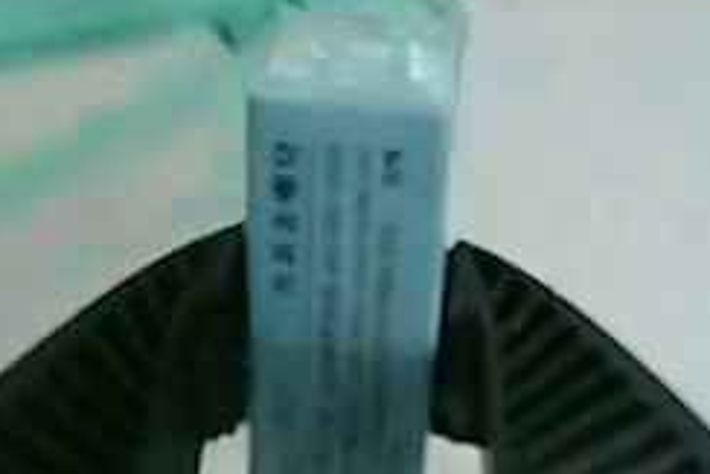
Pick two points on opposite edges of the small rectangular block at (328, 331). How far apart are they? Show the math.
Physical span ≈ 1.8 cm
Endpoints: (247, 326), (433, 338)
Span in the image = √((433 - 247)² + (338 - 326)²) = 186 px
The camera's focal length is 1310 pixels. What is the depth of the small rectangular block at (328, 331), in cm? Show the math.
Distance from the camera = focal length · physical span / span in the image = 1310 · 1.8 / 186 = 12.7 cm
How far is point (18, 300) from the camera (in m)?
0.363
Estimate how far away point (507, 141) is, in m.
0.446
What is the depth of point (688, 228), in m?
0.449
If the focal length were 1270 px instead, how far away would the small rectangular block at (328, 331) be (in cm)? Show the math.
Distance from the camera = focal length · physical span / span in the image = 1270 · 1.8 / 186 = 12.3 cm
